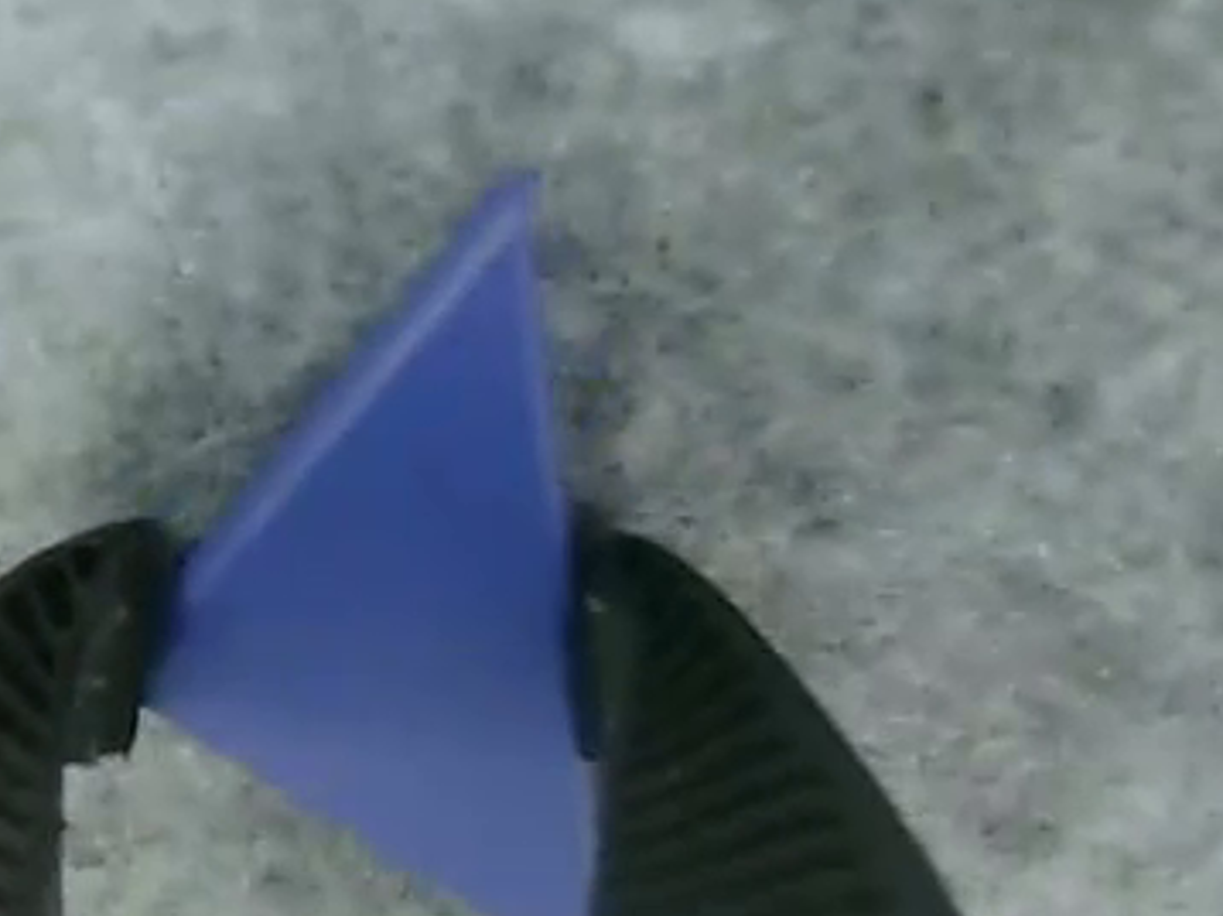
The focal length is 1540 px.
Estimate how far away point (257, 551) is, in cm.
11.1
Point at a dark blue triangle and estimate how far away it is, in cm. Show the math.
Location: (415, 565)
Opposite edges: (172, 597), (570, 569)
Size in the image = sqrt((570 - 172)^2 + (597 - 569)^2) = 399 px
Actual size ≈ 2.9 cm
Depth = focal length * actual size / size in the image = 1540 * 2.9 / 399 = 11.2 cm
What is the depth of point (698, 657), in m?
0.105
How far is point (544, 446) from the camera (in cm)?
10.9
